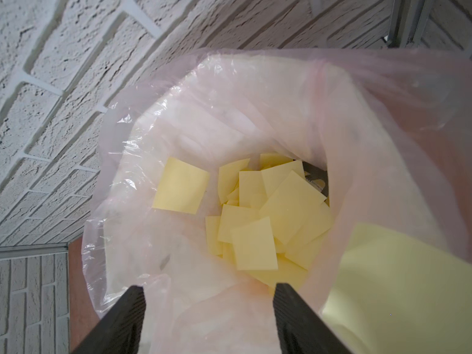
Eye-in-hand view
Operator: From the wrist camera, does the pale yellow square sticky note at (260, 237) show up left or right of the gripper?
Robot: That's right.
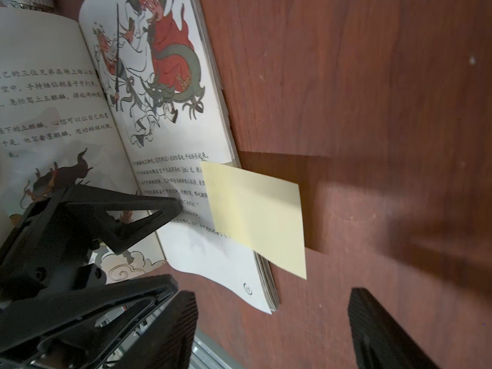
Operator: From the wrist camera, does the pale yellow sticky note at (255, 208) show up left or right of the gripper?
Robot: That's left.
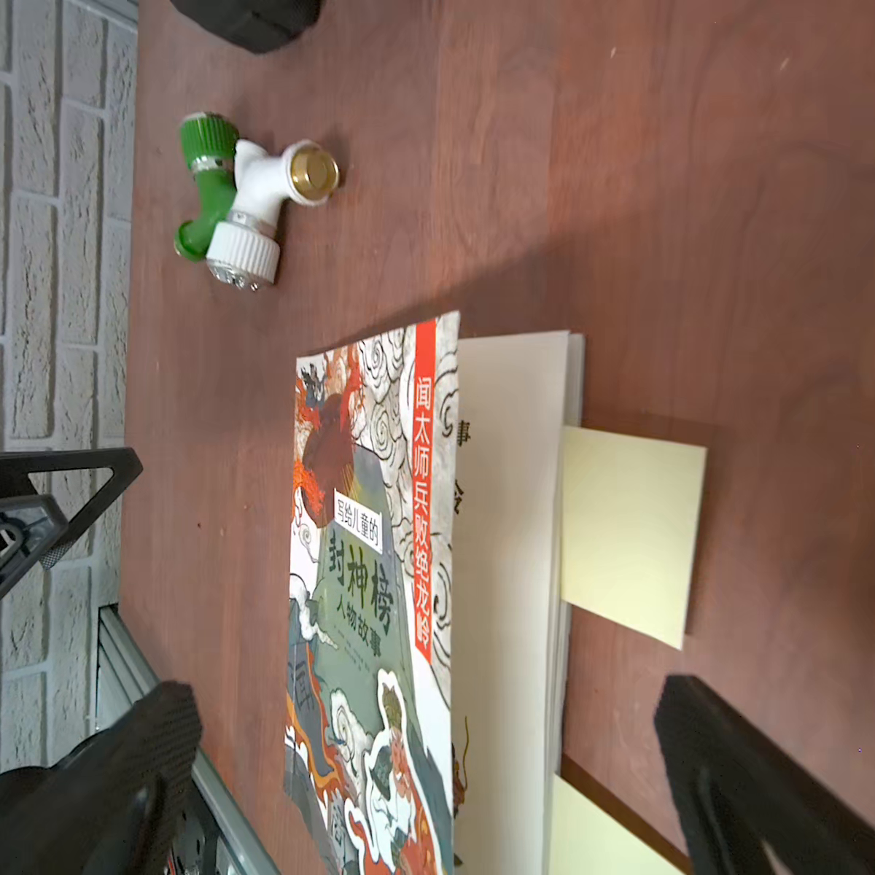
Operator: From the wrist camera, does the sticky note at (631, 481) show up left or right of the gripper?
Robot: That's right.
